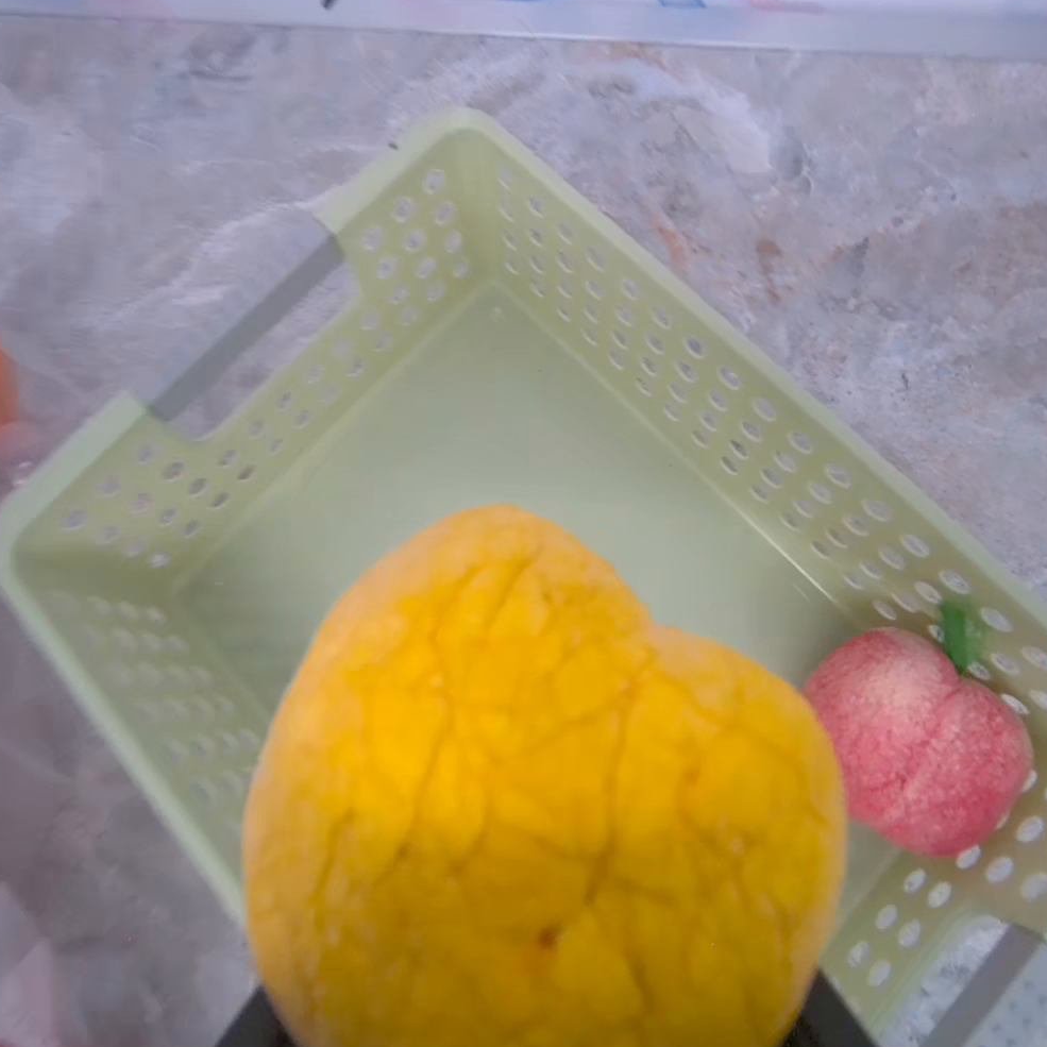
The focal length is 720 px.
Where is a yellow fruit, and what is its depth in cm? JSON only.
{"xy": [544, 821], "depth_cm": 6.1}
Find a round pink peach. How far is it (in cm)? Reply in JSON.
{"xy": [933, 745], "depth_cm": 22.0}
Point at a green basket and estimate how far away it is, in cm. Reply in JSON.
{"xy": [529, 373], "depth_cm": 31.1}
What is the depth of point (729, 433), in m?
0.26
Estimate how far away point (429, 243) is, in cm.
27.9
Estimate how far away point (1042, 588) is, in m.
0.28
